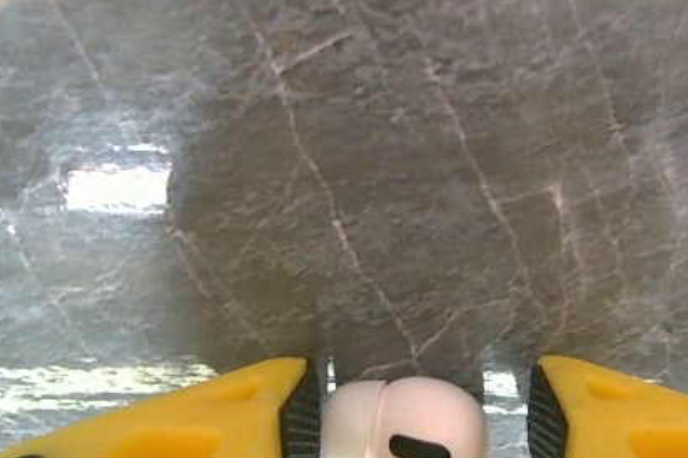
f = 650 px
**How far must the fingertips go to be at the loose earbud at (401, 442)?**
roughly 11 millimetres

